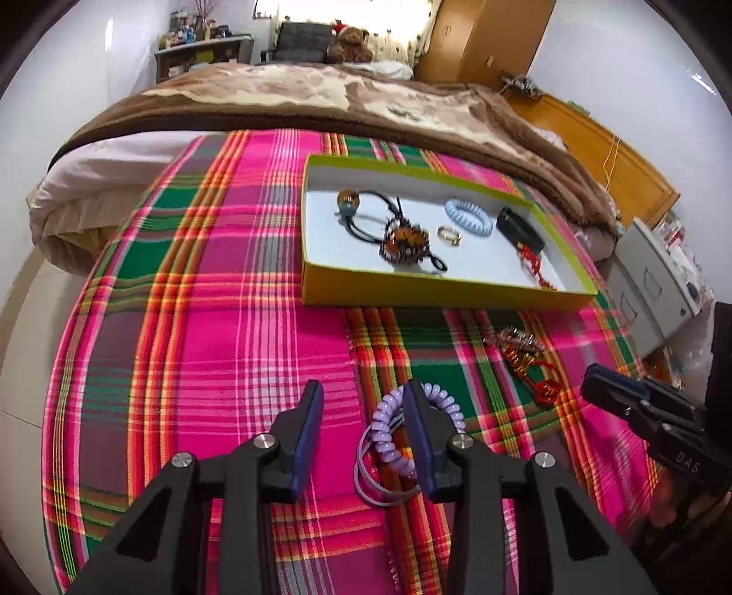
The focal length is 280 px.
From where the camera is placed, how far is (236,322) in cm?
14.8

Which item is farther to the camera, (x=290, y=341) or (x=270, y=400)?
(x=290, y=341)

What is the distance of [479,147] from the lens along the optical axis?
1.644 feet

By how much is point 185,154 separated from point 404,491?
38.4 centimetres

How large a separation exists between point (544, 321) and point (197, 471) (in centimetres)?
26.0

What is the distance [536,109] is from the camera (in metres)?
1.174

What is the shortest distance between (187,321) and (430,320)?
151 mm

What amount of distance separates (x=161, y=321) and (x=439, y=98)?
65.49 inches

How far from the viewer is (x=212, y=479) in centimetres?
6.2

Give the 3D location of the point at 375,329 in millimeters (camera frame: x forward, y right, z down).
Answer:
(167, 8, 9)

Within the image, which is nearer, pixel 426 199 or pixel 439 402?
pixel 439 402

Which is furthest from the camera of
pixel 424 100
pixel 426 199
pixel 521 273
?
pixel 424 100

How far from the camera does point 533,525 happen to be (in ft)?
0.155

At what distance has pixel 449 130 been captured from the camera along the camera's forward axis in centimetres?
74.7

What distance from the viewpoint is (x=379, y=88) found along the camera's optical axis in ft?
3.398

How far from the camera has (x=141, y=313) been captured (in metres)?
0.133

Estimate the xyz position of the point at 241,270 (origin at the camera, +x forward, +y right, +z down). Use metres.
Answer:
(0.170, -0.078, -0.029)

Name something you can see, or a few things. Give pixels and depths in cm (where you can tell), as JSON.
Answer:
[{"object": "yellow-green tray", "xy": [439, 286], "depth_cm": 16.3}, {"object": "grey cabinet", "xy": [659, 284]}, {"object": "plaid cloth", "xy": [206, 321], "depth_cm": 14.4}, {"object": "brown blanket", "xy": [320, 96], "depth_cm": 66.9}, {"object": "purple coil hair tie", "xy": [389, 442]}]
